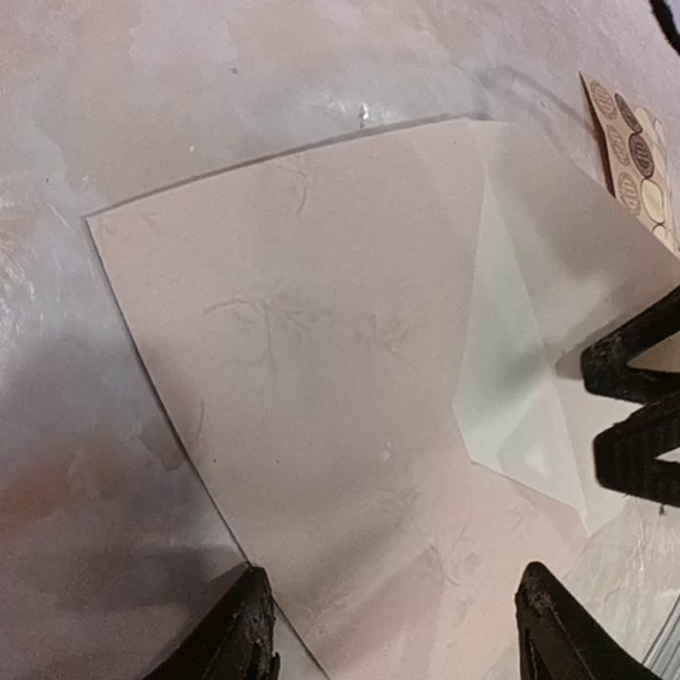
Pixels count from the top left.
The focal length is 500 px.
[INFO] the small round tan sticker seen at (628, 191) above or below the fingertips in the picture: above
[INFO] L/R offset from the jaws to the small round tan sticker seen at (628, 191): right: 12.7 cm
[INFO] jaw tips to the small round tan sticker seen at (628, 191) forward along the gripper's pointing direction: 18.6 cm
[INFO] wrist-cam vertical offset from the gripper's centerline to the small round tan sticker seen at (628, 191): up: 5.3 cm
